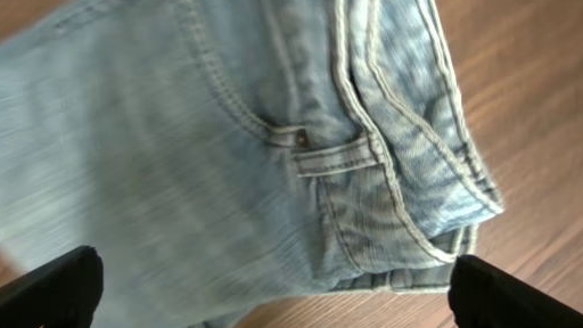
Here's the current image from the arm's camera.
Operator: Which way in the onboard image, up or down, gets the tool pointing at the denim at 221,44? Tell me briefly.
Robot: Up, in the camera frame.
Operator: Advance the TCP 0.07 metres along its approach direction: would it remain short of the denim at 221,44? (Y/N)
Robot: Y
Operator: What lateral correction lines the TCP up with the denim at 221,44 (metres)? Roughly is fine. Tell me briefly.
Robot: 0.04 metres left, approximately.
